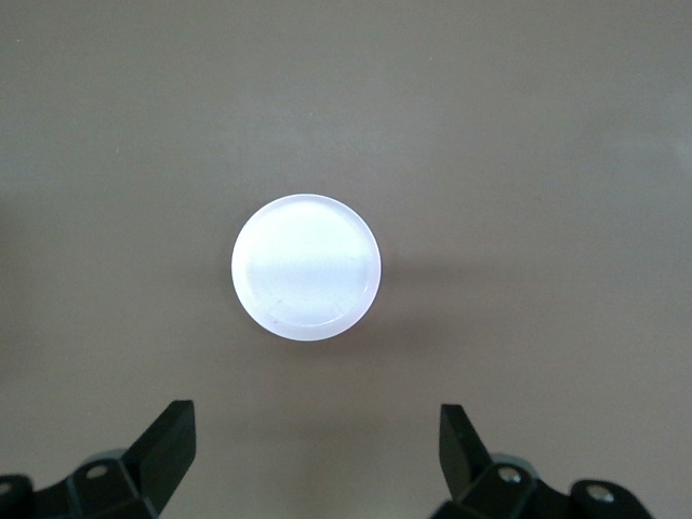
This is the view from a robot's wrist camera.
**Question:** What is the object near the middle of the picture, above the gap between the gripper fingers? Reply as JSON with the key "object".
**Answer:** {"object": "round white disc, like a plate or lid"}

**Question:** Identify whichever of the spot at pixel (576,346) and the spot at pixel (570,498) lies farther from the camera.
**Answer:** the spot at pixel (576,346)

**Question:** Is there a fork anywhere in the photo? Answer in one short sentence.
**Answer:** No, there is no fork in the photo.

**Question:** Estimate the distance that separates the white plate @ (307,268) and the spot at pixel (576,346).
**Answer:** approximately 37.7 centimeters

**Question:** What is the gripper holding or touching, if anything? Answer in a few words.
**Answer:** Nothing, the gripper is empty.

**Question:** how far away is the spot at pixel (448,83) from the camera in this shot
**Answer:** approximately 51.1 centimeters

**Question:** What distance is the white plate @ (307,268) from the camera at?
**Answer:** approximately 53.2 centimeters

